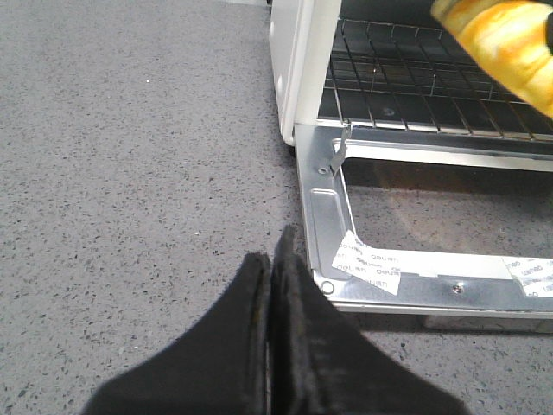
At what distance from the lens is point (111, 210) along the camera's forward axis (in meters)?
0.298

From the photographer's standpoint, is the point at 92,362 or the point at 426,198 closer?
the point at 92,362

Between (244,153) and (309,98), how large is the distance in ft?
0.264

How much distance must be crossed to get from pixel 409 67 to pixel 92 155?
32.6 cm

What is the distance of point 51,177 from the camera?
1.037ft

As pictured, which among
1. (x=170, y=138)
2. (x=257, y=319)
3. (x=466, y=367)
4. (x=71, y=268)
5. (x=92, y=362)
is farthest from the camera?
(x=170, y=138)

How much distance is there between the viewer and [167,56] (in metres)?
0.489

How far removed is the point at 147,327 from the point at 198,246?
0.207 ft

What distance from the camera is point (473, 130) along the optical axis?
358mm

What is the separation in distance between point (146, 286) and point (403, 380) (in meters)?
0.217

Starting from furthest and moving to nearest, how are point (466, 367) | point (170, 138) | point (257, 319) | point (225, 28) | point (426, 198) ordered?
1. point (225, 28)
2. point (170, 138)
3. point (426, 198)
4. point (466, 367)
5. point (257, 319)

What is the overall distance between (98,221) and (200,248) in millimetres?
73

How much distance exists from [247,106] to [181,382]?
383mm

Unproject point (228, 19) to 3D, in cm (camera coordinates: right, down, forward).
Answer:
(-6.9, -23.8, 60.1)

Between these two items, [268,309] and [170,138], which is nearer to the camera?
[268,309]

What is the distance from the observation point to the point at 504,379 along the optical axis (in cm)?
23.5

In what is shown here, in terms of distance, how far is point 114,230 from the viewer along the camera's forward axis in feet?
0.934

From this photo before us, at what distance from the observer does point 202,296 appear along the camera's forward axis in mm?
253

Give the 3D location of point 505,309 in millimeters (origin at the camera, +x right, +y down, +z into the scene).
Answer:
(123, 65, 230)

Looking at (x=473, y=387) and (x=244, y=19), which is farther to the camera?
(x=244, y=19)

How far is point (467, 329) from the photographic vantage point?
0.257 metres

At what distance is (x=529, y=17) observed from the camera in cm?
28.7

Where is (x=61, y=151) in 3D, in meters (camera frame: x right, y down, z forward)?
(-0.172, -0.029, 0.341)
